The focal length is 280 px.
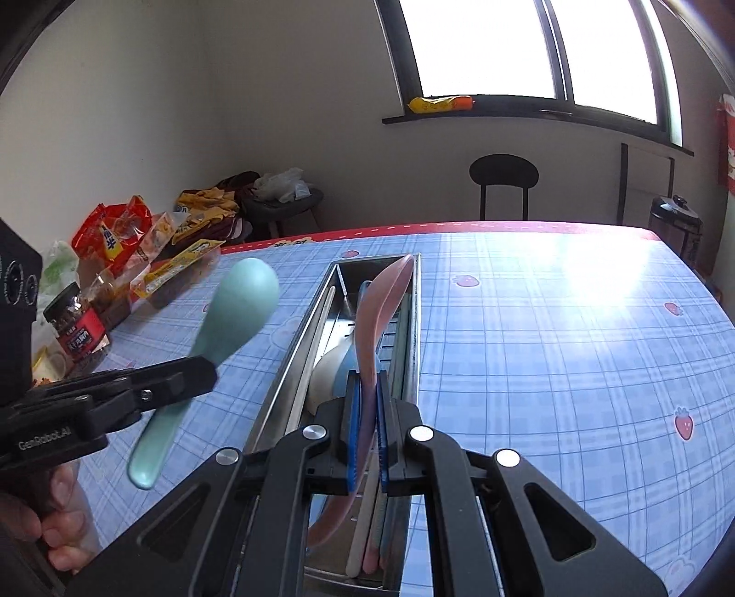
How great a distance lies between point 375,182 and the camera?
1106 millimetres

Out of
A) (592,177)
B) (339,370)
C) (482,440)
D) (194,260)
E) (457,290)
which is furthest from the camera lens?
(592,177)

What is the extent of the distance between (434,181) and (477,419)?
1.065 meters

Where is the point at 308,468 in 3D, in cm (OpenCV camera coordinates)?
(-1.6, 4.5, 6.7)

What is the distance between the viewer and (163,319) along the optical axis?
38.3 centimetres

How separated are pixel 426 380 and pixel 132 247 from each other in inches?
33.43

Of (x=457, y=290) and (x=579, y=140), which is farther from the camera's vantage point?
(x=579, y=140)

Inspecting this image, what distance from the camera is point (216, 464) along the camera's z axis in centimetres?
6.0

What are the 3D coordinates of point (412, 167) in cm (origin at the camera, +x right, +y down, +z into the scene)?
(18.9, -55.3, 103.4)

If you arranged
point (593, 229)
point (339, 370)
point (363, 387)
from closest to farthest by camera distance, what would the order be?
point (363, 387) < point (339, 370) < point (593, 229)

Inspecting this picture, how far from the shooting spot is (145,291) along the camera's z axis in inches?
15.39

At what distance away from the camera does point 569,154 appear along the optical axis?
0.797 metres

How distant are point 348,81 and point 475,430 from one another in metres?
1.223

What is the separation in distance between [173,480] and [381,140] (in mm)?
1183

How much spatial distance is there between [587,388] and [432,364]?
12.9 centimetres

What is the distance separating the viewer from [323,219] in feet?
4.128

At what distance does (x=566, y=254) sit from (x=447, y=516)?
1.212 ft

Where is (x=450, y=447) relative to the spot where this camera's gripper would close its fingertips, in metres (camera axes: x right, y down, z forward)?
(0.023, 0.004, -0.058)

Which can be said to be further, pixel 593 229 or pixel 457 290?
pixel 593 229

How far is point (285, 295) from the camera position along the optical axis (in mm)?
354

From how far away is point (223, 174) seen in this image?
3.635ft

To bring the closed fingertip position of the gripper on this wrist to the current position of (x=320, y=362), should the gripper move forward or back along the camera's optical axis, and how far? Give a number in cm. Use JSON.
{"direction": "forward", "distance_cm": 8.3}

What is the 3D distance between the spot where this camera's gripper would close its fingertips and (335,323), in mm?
152

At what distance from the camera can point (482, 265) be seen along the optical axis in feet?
1.039

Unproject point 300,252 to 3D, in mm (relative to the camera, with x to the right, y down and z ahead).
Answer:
(-110, -89, 461)

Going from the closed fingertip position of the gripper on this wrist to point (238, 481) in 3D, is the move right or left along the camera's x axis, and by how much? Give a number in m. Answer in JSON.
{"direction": "left", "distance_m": 0.035}

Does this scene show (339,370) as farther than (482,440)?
Yes
